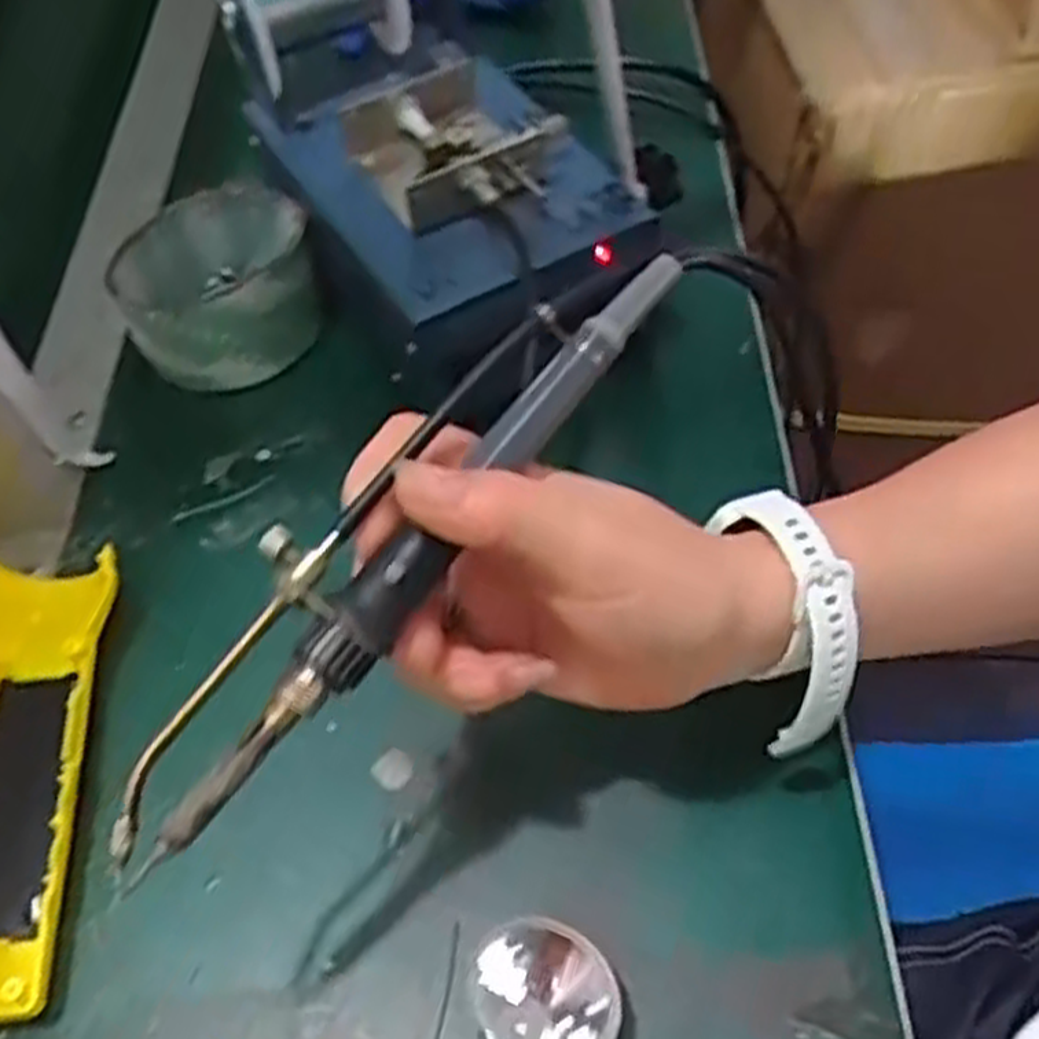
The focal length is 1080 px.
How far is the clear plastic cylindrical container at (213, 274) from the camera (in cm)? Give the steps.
Edges: (105, 286), (317, 288)
Actual span across the line of sight ≈ 9.7 cm
Span in the image = sqrt((317 - 105)^2 + (288 - 286)^2) = 212 px
Depth = focal length * actual span / span in the image = 1080 * 9.7 / 212 = 49.4 cm
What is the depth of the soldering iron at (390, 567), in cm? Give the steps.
Edges: (654, 261), (184, 849)
Actual span across the line of sight ≈ 19.9 cm
Span in the image = sqrt((654 - 184)^2 + (849 - 261)^2) = 753 px
Depth = focal length * actual span / span in the image = 1080 * 19.9 / 753 = 28.5 cm
